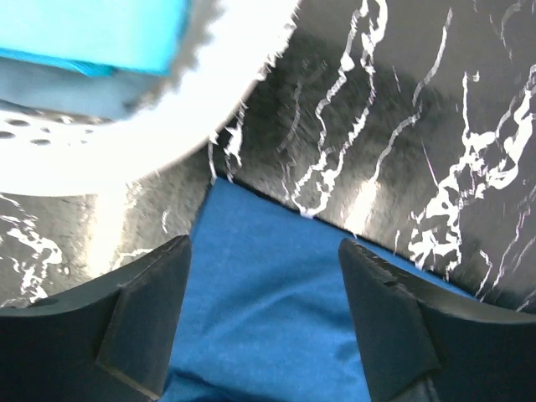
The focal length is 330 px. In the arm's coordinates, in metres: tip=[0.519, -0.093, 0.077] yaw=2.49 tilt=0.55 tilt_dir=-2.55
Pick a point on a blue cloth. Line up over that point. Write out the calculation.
Blue cloth: at (265, 332)
Where the gripper would land: (247, 201)
Gap right in the image: about 0.012 m
Gap up in the image: about -0.107 m
Image right, in the arm's axes = (cos(yaw), sin(yaw)) = (cos(2.49), sin(2.49)) = (-0.795, 0.606)
Image up, in the arm's axes = (-sin(yaw), cos(yaw)) = (-0.606, -0.795)
Move = gap right * image right + gap up * image up = 0.012 * (-0.795, 0.606) + (-0.107) * (-0.606, -0.795) = (0.055, 0.092) m
Target = tip + move = (0.519, -0.093) + (0.055, 0.092) = (0.574, -0.001) m
Distance to move = sqrt(0.055^2 + 0.092^2) = 0.107 m
Lined up before the move (within 0.02 m)? 0.107 >= 0.02, so no
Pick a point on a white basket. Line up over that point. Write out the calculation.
White basket: at (54, 154)
Where the gripper would land: (247, 201)
Gap right in the image: about -0.071 m
Gap up in the image: about 0.048 m
Image right, in the arm's axes = (cos(yaw), sin(yaw)) = (cos(2.49), sin(2.49)) = (-0.795, 0.606)
Image up, in the arm's axes = (-sin(yaw), cos(yaw)) = (-0.606, -0.795)
Move = gap right * image right + gap up * image up = -0.071 * (-0.795, 0.606) + 0.048 * (-0.606, -0.795) = (0.027, -0.081) m
Target = tip + move = (0.519, -0.093) + (0.027, -0.081) = (0.546, -0.174) m
Distance to move = sqrt(0.027^2 + (-0.081)^2) = 0.085 m
Lined up before the move (within 0.02 m)? 0.085 >= 0.02, so no
